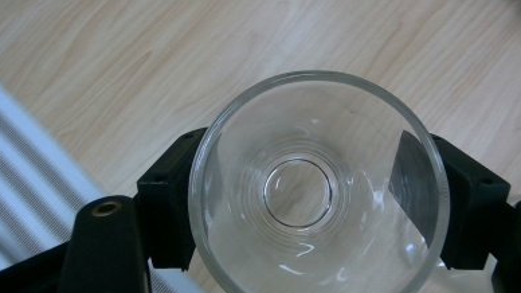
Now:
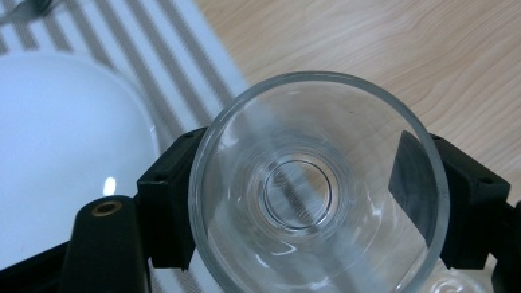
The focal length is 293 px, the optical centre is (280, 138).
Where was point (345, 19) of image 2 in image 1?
[195, 110]
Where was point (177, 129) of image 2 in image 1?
hidden
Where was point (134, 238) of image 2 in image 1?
on the gripper
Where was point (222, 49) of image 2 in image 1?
[83, 172]
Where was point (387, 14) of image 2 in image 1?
[233, 94]
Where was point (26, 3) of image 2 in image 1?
out of view
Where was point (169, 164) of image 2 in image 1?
on the gripper
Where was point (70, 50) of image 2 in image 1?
out of view
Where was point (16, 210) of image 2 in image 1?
out of view
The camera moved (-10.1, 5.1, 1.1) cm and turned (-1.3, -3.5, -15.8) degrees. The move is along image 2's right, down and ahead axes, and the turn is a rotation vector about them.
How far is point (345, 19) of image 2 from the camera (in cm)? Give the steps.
Same point in image 1: (195, 110)
Lens distortion: small
Without the rotation = (195, 110) rotated by (1.3, 3.5, 15.8) degrees = (225, 84)
Parallax in x = 225 - 345 = -120 px
Pixels from centre = 225 - 280 = -55 px
Depth = (focal length * move right - pixels from centre * move ahead) / parallax = (293 * (-10.1) - (-55) * 1.1) / (-120) = (-2959.3 - (-60.5)) / (-120) = -2898.8 / (-120) = 24.2 cm
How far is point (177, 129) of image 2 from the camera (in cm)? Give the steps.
Same point in image 1: hidden, so can't triangulate
Estimated depth ≈ 22.3 cm
